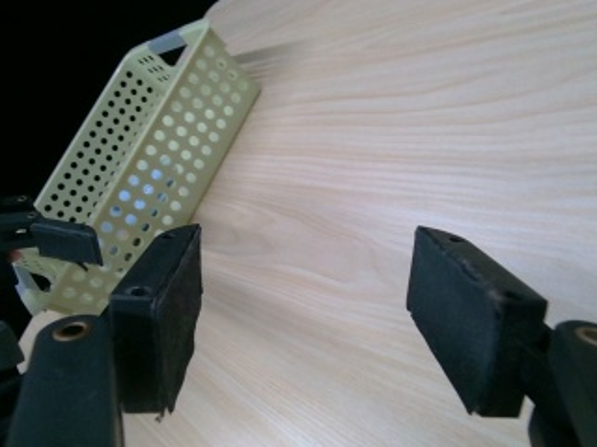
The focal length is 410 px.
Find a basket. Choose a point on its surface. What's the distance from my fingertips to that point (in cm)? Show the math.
Where the fingertips would meet: at (297, 254), depth ≈ 11.2 cm
Basket: at (131, 179), depth ≈ 34.3 cm
Forward = object depth - fingertip depth = 34.3 - 11.2 = 23.1 cm
Right of the fingertips ≈ -12.2 cm
Down from the fingertips ≈ -4.6 cm
Straight-line distance = √(forward² + right² + down²) = √(23.1² + (-12.2)² + (-4.6)²) = 26.5 cm
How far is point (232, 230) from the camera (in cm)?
33.6
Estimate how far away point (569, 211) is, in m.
0.175
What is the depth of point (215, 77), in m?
0.374
